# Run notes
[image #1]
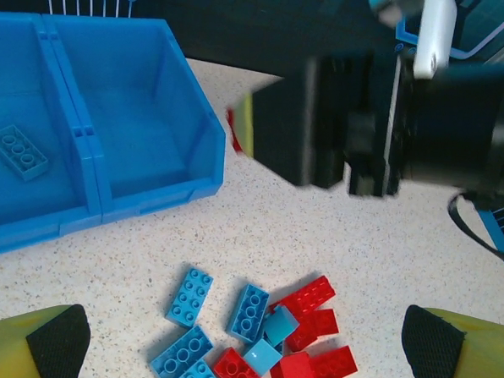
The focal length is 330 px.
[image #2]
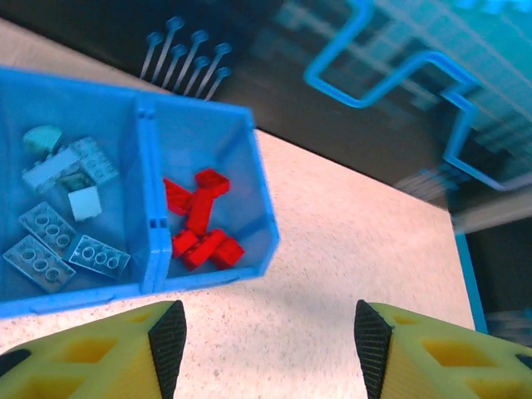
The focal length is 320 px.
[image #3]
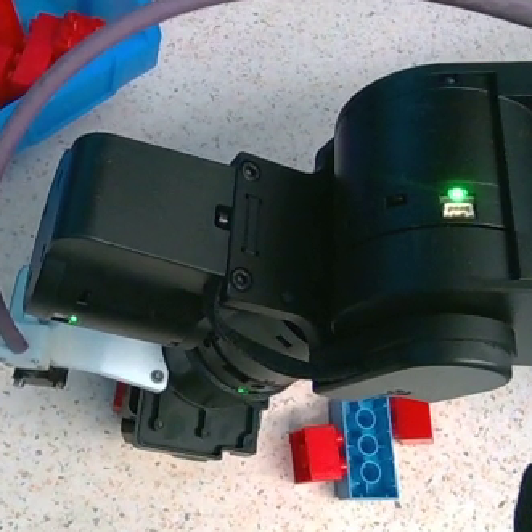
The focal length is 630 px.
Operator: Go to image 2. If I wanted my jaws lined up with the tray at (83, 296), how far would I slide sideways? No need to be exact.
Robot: 192 millimeters left
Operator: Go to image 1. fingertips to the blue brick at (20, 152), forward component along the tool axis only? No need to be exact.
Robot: 292 millimeters
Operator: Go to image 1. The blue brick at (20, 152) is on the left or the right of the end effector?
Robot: left
